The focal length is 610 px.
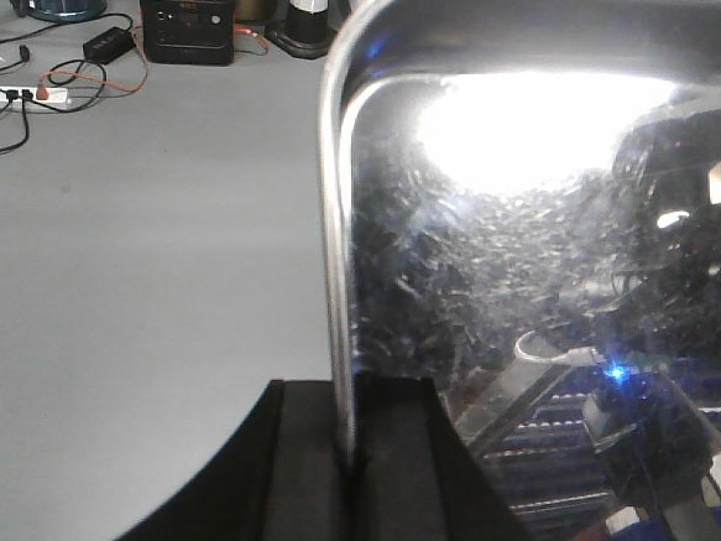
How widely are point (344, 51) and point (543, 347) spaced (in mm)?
97

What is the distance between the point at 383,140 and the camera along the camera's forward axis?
159mm

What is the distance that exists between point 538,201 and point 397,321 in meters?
0.05

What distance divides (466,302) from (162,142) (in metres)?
1.66

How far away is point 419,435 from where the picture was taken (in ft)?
0.33

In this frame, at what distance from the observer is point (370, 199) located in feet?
0.52

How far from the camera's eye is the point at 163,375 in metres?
1.42

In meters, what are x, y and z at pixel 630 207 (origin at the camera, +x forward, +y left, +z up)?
(0.176, -0.076, 0.018)

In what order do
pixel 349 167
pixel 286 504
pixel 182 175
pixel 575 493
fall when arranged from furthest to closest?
pixel 182 175, pixel 575 493, pixel 349 167, pixel 286 504

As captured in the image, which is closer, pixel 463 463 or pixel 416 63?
pixel 463 463

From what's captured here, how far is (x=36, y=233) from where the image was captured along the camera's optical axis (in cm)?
144.5

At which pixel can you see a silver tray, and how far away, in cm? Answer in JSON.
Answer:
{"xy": [516, 217], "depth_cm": 16.9}

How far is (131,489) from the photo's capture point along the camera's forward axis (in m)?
1.40

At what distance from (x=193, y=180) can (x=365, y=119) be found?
158.2cm

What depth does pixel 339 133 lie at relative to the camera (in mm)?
142

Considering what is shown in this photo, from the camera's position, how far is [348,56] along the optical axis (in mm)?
139

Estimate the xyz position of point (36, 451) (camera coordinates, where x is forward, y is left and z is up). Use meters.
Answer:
(1.158, 0.610, -0.340)

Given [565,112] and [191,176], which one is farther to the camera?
[191,176]
